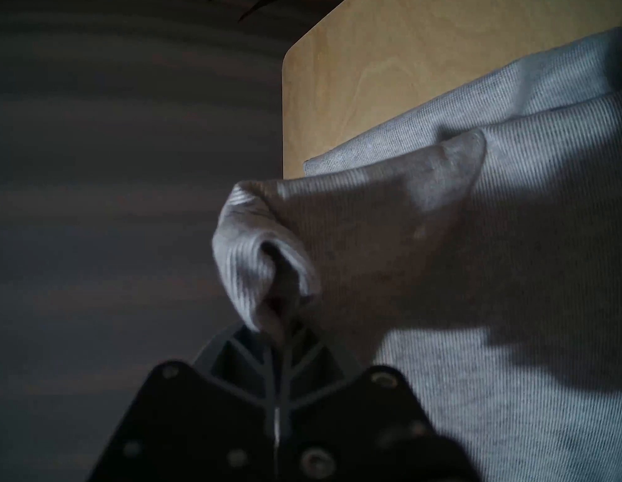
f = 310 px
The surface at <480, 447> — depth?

140 millimeters.

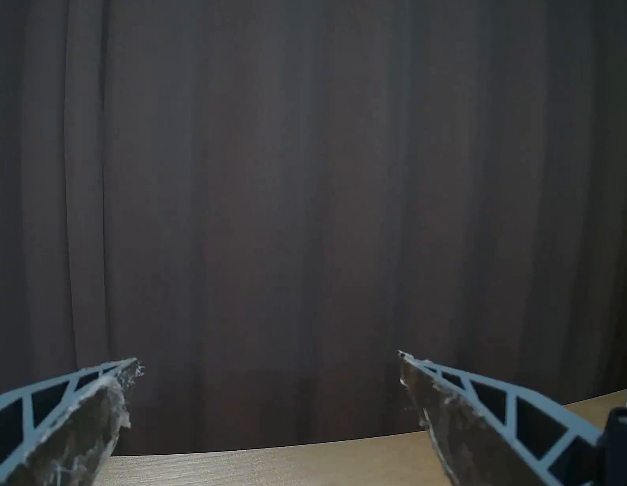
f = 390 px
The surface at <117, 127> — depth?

678 millimeters.

